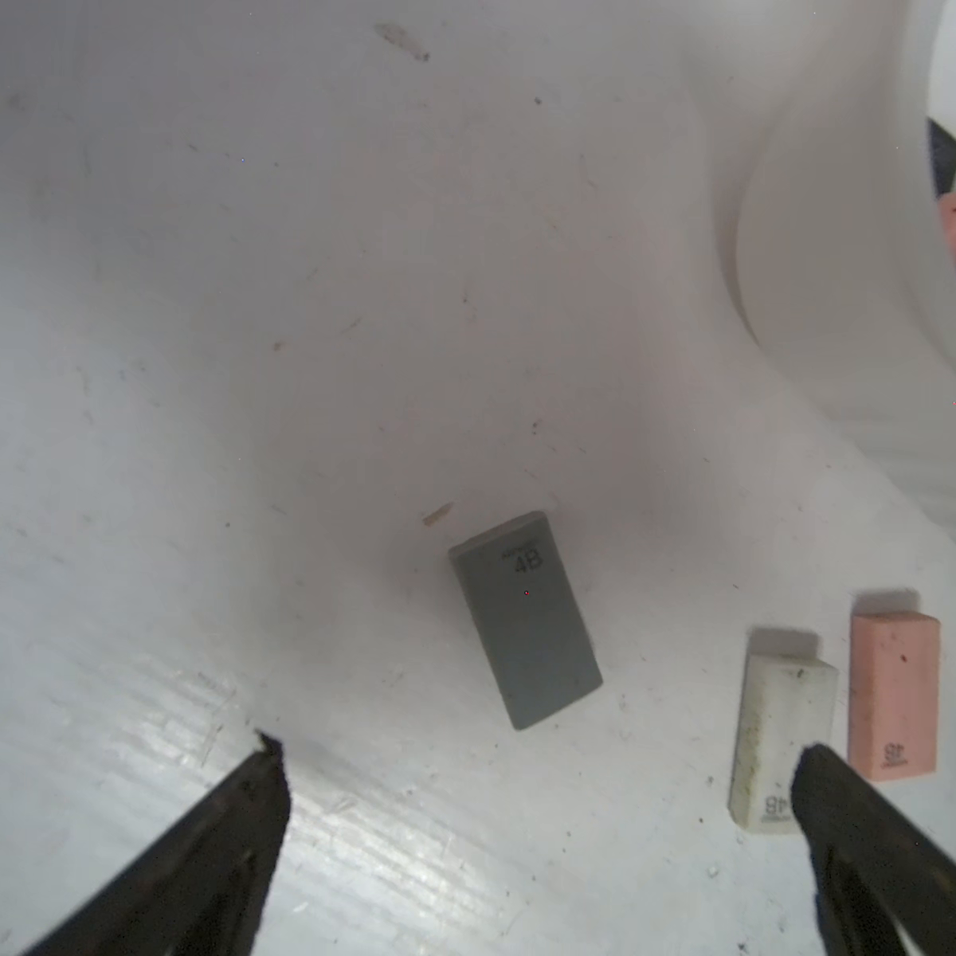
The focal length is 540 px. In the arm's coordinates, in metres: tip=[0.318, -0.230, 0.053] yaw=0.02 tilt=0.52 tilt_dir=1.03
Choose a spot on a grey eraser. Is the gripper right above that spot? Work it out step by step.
Grey eraser: pixel (526, 618)
Where the gripper would land: (490, 686)
Error right in the image ~ 0.008 m
Error up in the image ~ 0.015 m
Image right, in the arm's axes = (cos(yaw), sin(yaw)) = (cos(0.02), sin(0.02)) = (1.000, 0.020)
Image up, in the arm's axes = (-sin(yaw), cos(yaw)) = (-0.020, 1.000)
Move = error right * image right + error up * image up = 0.008 * (1.000, 0.020) + 0.015 * (-0.020, 1.000) = (0.008, 0.015) m
New position = tip + move = (0.318, -0.230) + (0.008, 0.015) = (0.326, -0.215) m
Length of the move = sqrt(0.008**2 + 0.015**2) = 0.017 m
Lined up (within 0.02 m)? 0.017 < 0.02, so yes
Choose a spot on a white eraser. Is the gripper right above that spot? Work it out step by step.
White eraser: pixel (775, 727)
Where the gripper would land: (490, 686)
Error right in the image ~ 0.079 m
Error up in the image ~ -0.019 m
Image right, in the arm's axes = (cos(yaw), sin(yaw)) = (cos(0.02), sin(0.02)) = (1.000, 0.020)
Image up, in the arm's axes = (-sin(yaw), cos(yaw)) = (-0.020, 1.000)
Move = error right * image right + error up * image up = 0.079 * (1.000, 0.020) + (-0.019) * (-0.020, 1.000) = (0.079, -0.017) m
New position = tip + move = (0.318, -0.230) + (0.079, -0.017) = (0.397, -0.247) m
Length of the move = sqrt(0.079**2 + (-0.017)**2) = 0.081 m
Lined up (within 0.02 m)? 0.081 >= 0.02, so no
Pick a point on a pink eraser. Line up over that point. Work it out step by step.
Pink eraser: pixel (893, 683)
Where the gripper would land: (490, 686)
Error right in the image ~ 0.120 m
Error up in the image ~ -0.011 m
Image right, in the arm's axes = (cos(yaw), sin(yaw)) = (cos(0.02), sin(0.02)) = (1.000, 0.020)
Image up, in the arm's axes = (-sin(yaw), cos(yaw)) = (-0.020, 1.000)
Move = error right * image right + error up * image up = 0.120 * (1.000, 0.020) + (-0.011) * (-0.020, 1.000) = (0.120, -0.009) m
New position = tip + move = (0.318, -0.230) + (0.120, -0.009) = (0.438, -0.239) m
Length of the move = sqrt(0.120**2 + (-0.009)**2) = 0.120 m
Lined up before the move (within 0.02 m)? 0.120 >= 0.02, so no
